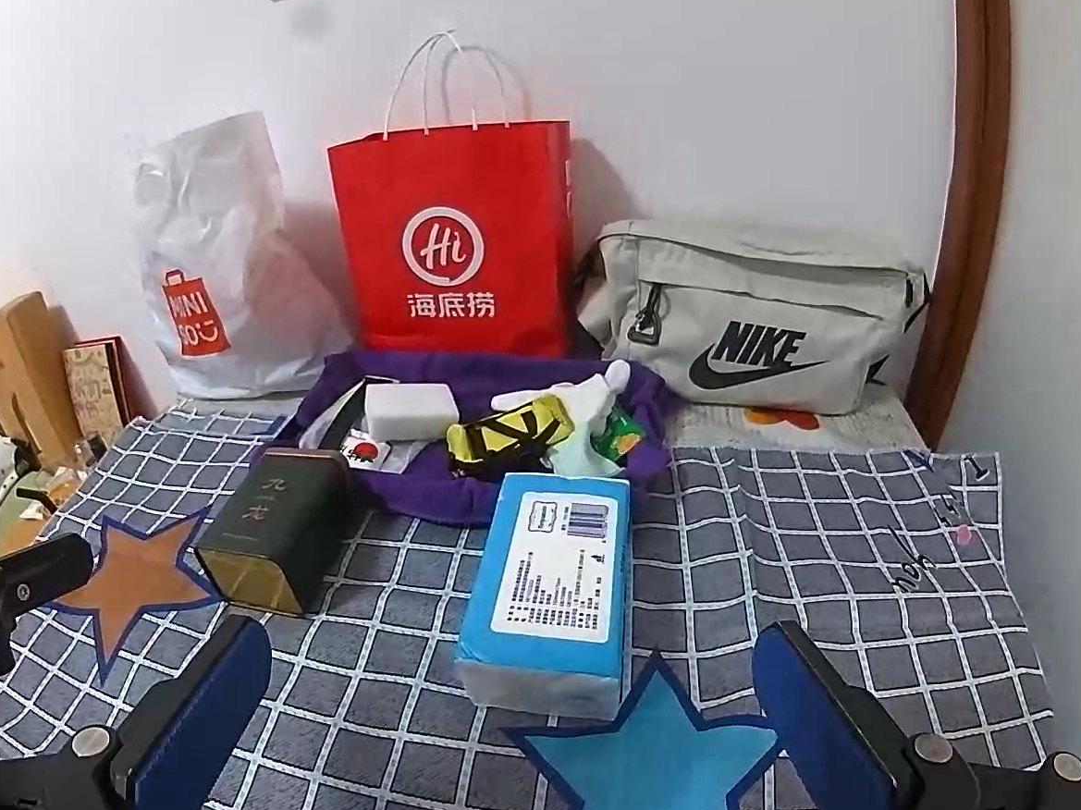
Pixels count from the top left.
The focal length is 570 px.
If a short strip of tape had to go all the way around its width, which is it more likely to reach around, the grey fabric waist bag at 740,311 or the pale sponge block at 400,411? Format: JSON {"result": "the pale sponge block"}
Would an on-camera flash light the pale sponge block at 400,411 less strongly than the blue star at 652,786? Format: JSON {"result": "yes"}
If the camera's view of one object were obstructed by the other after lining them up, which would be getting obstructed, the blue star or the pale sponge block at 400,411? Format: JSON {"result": "the pale sponge block"}
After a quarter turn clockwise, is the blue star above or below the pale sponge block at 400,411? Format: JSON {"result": "below"}
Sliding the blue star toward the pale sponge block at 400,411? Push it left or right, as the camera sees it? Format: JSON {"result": "left"}
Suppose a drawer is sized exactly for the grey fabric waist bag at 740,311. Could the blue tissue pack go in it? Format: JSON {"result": "yes"}
